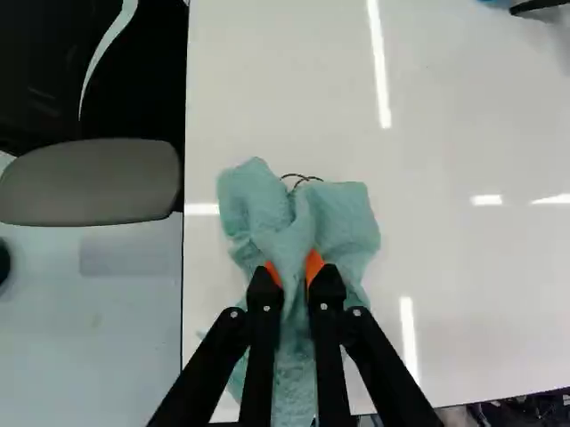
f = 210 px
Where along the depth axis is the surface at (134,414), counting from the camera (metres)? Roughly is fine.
approximately 0.89 m
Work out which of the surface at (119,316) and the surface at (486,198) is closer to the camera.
the surface at (486,198)
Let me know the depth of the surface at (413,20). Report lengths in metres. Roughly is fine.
approximately 0.26 m
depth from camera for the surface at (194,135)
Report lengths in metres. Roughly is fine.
approximately 0.24 m
